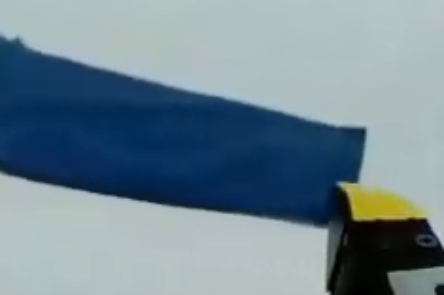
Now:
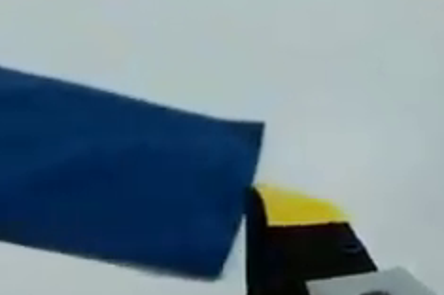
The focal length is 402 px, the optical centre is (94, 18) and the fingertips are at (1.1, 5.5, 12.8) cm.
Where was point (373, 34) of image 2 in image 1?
[434, 75]
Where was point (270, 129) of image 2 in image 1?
[369, 133]
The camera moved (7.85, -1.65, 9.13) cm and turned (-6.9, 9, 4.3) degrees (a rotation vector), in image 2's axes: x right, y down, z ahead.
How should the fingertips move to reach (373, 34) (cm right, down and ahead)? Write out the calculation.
Same point in image 1: (434, 75)
Lens distortion: too large to triangulate
Depth ≈ 23.1 cm
Right of the camera ≈ 19.4 cm
Down from the camera ≈ 1.2 cm
Offset = (right, down, depth) - fingertips = (19.4, 1.2, 23.1) - (1.1, 5.5, 12.8) = (18.3, -4.3, 10.3) cm
Between the fingers? no
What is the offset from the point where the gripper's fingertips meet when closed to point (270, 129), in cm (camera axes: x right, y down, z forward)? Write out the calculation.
Same point in image 1: (369, 133)
Lens distortion: too large to triangulate
Depth ≈ 19.8 cm
Right of the camera ≈ 9.5 cm
Down from the camera ≈ 6.0 cm
Offset = (right, down, depth) - fingertips = (9.5, 6.0, 19.8) - (1.1, 5.5, 12.8) = (8.4, 0.5, 7.0) cm
Between the fingers? no
